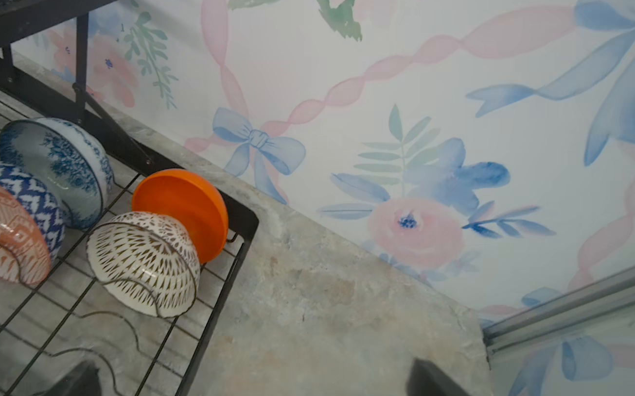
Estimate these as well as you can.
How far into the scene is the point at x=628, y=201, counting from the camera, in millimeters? 452
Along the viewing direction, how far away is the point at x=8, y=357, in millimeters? 242
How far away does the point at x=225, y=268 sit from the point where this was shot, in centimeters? 40.1
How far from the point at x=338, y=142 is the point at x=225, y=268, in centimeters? 21.7
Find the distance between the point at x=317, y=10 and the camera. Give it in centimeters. 36.1
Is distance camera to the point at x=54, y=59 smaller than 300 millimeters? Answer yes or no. No
